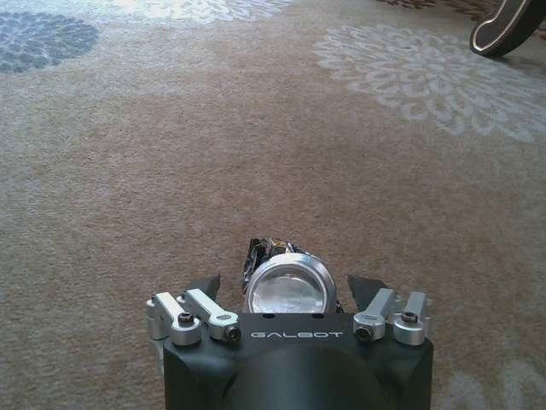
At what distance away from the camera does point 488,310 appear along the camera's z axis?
0.25m

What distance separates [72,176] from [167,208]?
0.10 meters

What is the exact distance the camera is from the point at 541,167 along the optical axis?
398 mm

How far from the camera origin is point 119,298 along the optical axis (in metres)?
0.23

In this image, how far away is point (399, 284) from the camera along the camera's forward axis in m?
0.26

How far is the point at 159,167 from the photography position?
1.097 feet

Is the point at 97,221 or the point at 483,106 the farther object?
the point at 483,106

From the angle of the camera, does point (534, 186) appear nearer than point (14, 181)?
No

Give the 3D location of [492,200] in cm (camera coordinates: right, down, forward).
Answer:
(23.6, -0.8, 34.7)

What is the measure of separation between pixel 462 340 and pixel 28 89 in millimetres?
538

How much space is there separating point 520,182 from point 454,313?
0.22m

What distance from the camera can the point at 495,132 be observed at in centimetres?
44.6

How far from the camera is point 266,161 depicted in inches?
14.10

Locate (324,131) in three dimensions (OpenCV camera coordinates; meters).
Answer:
(0.068, -0.093, 0.409)

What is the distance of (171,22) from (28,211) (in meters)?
0.49

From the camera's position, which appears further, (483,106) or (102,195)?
(483,106)

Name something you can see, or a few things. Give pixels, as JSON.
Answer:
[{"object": "silvery can", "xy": [289, 284]}]

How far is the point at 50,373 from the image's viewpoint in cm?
19.5
